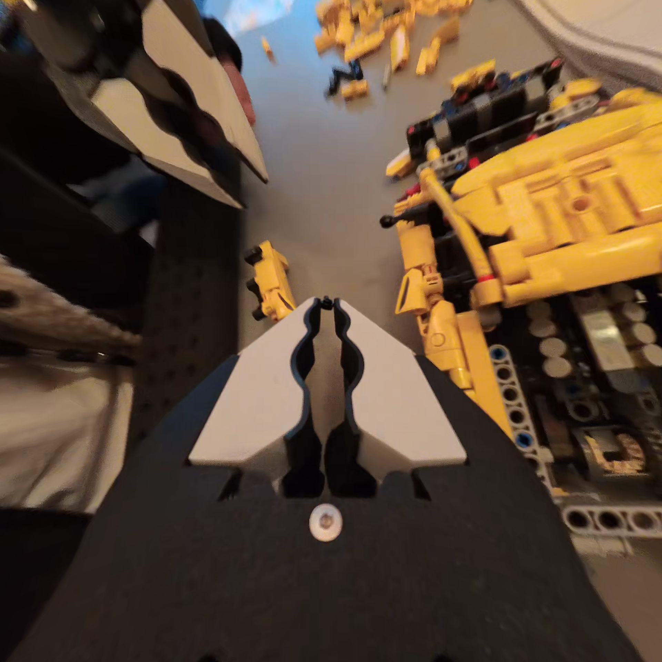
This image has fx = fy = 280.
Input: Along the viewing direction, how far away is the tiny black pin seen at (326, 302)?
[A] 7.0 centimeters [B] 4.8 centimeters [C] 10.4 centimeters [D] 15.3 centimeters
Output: [D]
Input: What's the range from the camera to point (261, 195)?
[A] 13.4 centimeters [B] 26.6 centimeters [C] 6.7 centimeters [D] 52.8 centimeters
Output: [B]
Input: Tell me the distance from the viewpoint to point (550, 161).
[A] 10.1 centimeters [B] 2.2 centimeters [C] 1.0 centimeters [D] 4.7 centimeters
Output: [A]
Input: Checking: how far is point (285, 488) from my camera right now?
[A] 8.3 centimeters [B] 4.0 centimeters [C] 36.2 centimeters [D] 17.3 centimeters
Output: [D]
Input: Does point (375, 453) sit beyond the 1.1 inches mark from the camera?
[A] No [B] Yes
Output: [B]
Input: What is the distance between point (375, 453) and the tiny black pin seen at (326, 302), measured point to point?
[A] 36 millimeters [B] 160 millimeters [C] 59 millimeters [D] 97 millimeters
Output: [D]
